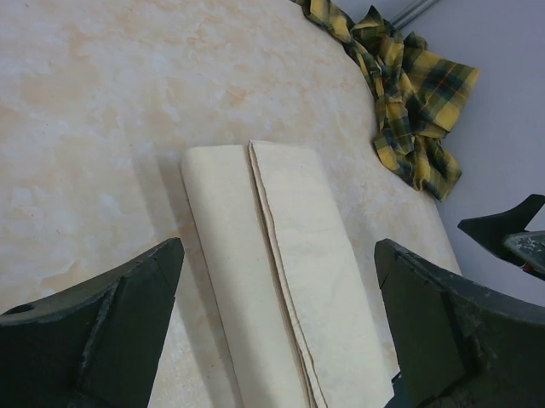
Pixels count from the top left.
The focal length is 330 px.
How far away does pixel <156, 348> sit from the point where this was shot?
Approx. 11.9cm

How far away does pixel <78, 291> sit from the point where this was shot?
Approx. 8.8cm

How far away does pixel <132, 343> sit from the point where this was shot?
Approx. 10.0cm

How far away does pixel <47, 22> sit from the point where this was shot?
Approx. 32.2cm

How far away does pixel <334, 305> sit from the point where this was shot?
Approx. 36.3cm

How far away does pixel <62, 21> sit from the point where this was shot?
Approx. 33.3cm

